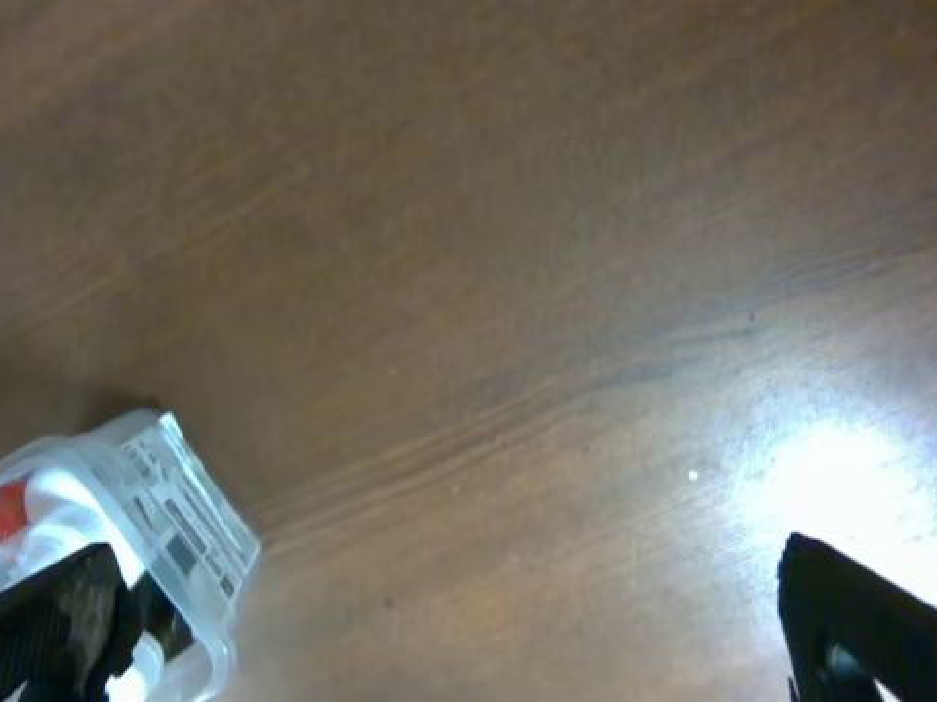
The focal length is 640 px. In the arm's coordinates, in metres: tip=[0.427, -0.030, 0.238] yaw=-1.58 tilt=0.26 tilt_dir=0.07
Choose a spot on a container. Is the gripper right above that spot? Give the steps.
Container: at (131, 496)
Going straight down, the gripper lands at: (439, 336)
Gap right in the image: about -0.127 m
Gap up in the image: about -0.056 m
Image right, in the arm's axes = (cos(yaw), sin(yaw)) = (cos(-1.58), sin(-1.58)) = (-0.009, -1.000)
Image up, in the arm's axes = (-sin(yaw), cos(yaw)) = (1.000, -0.009)
Move = gap right * image right + gap up * image up = -0.127 * (-0.009, -1.000) + (-0.056) * (1.000, -0.009) = (-0.055, 0.128) m
New position = tip + move = (0.427, -0.030) + (-0.055, 0.128) = (0.372, 0.098) m
Distance to move = sqrt((-0.055)^2 + 0.128^2) = 0.139 m
Lined up (within 0.02 m)? 0.139 >= 0.02, so no
